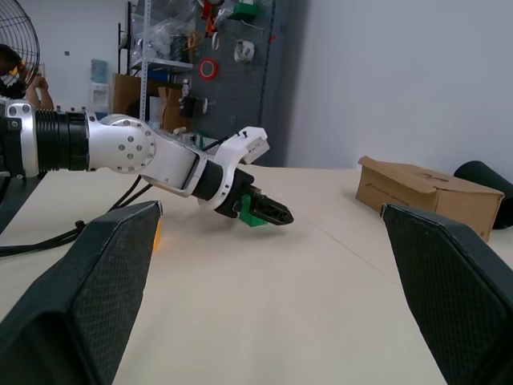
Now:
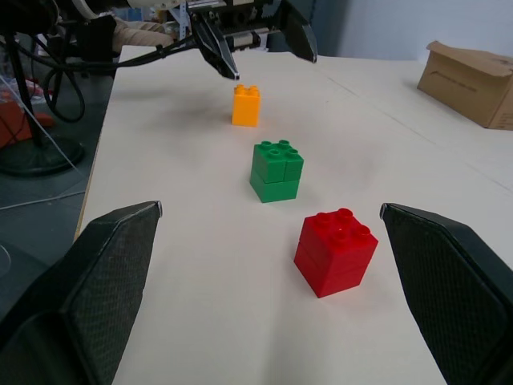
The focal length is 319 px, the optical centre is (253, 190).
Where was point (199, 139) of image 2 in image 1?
hidden
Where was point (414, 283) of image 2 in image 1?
on the gripper
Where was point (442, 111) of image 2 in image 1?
[380, 224]
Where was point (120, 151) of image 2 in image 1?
out of view
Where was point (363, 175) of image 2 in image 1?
[291, 320]
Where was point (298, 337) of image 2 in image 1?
out of view
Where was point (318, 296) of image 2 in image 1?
out of view
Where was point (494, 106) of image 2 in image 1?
hidden
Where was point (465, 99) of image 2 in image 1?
hidden
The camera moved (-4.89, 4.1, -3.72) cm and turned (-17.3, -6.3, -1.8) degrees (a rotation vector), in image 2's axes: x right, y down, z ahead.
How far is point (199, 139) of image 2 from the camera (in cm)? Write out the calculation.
In image 1: hidden, so can't triangulate
Estimated depth ≈ 33.4 cm
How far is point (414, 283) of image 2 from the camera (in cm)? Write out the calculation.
In image 1: it moves with the camera, so can't triangulate
Estimated depth ≈ 8.2 cm
